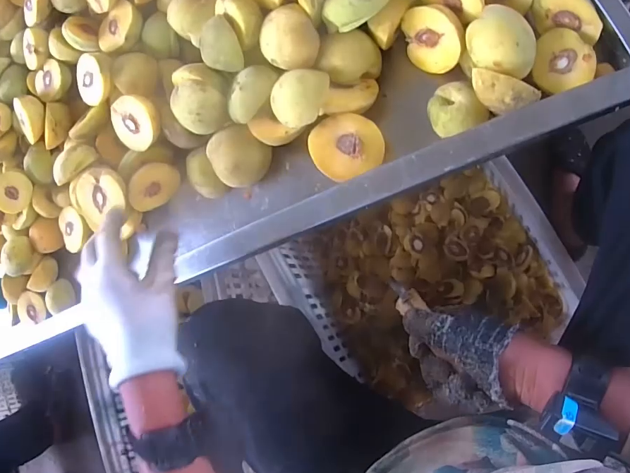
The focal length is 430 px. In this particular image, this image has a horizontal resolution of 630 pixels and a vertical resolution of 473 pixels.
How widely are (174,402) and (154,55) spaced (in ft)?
1.266

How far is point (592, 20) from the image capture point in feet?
0.950

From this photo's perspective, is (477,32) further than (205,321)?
No

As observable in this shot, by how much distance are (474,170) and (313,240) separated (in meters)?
0.283

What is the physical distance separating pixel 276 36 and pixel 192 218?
0.237 m

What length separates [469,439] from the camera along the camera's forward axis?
1.080 feet

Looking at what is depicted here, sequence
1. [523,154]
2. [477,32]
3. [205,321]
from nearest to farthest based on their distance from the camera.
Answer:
[477,32]
[205,321]
[523,154]

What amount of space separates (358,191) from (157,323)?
0.640 feet

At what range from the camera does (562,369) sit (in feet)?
0.962

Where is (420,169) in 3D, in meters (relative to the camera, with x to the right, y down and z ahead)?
(0.087, -0.054, 0.343)

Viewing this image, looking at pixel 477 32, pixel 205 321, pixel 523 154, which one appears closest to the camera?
pixel 477 32

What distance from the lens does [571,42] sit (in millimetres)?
302

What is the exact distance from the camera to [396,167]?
35.2 centimetres

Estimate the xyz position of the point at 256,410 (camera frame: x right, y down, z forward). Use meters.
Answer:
(-0.057, 0.177, 0.413)

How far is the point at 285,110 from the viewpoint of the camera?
1.250ft

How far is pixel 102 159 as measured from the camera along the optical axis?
0.500 meters

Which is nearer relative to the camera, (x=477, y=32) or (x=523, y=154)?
(x=477, y=32)

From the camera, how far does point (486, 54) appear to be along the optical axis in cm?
32.0

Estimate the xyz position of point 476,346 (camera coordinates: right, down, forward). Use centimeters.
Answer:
(13.1, 8.5, 32.4)

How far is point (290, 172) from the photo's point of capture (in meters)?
0.447

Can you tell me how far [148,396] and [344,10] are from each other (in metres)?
0.361

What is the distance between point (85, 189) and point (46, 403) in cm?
93.7
